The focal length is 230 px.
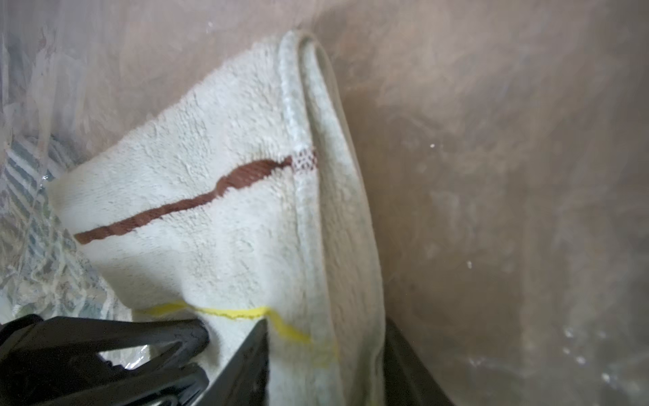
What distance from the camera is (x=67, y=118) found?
0.822 ft

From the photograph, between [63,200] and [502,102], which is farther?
[63,200]

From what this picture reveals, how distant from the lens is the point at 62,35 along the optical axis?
0.781 feet

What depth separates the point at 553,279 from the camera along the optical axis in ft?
0.231

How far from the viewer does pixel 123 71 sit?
0.602ft

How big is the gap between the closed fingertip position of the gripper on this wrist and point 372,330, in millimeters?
30

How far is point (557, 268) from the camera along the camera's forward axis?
0.070 metres

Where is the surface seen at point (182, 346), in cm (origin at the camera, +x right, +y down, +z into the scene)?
(-7.9, 7.6, 12.8)

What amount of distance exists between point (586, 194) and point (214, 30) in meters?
0.177

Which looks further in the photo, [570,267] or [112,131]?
[112,131]

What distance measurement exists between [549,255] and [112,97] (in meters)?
0.301

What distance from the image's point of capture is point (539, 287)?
0.237ft

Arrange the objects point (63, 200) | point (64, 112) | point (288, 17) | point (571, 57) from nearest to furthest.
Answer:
point (571, 57) → point (288, 17) → point (63, 200) → point (64, 112)

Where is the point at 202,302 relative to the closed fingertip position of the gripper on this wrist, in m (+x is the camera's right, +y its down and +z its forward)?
(-0.062, -0.004, 0.020)

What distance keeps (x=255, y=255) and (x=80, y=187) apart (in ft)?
0.424

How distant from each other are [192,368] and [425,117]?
0.143 metres

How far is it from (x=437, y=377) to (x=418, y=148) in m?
0.084

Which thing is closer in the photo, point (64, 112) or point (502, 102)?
point (502, 102)

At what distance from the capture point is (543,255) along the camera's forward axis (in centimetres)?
7.1

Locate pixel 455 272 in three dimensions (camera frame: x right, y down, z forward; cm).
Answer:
(4.9, 2.4, 8.3)

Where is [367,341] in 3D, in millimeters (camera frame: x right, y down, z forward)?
(14, 41, 73)

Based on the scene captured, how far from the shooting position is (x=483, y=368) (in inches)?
3.21

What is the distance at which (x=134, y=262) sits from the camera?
13.3cm

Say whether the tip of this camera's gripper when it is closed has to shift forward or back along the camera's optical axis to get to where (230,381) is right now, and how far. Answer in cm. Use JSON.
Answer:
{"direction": "back", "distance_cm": 3.6}

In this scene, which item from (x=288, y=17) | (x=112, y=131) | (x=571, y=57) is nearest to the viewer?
(x=571, y=57)

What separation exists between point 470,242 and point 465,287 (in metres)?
0.016

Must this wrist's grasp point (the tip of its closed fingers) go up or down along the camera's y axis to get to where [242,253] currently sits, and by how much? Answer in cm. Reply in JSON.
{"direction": "up", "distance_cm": 3.2}
